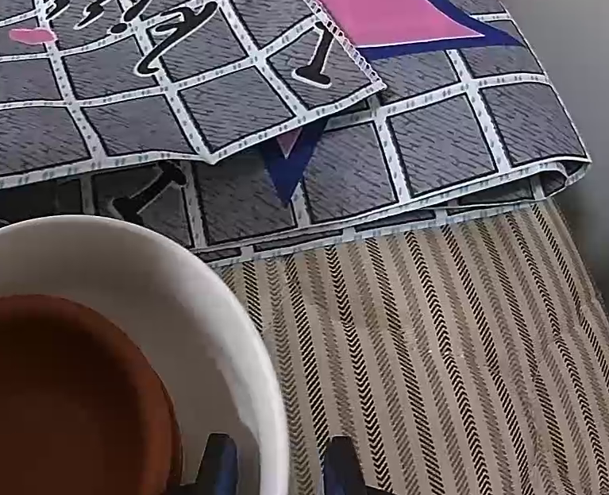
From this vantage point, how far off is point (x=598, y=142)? 31.2 centimetres
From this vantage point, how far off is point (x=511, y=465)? 13.8 centimetres
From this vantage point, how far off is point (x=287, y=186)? 18.7 centimetres
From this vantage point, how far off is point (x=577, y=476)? 13.6 centimetres
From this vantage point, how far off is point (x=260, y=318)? 16.6 centimetres
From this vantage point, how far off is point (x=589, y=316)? 17.4 centimetres
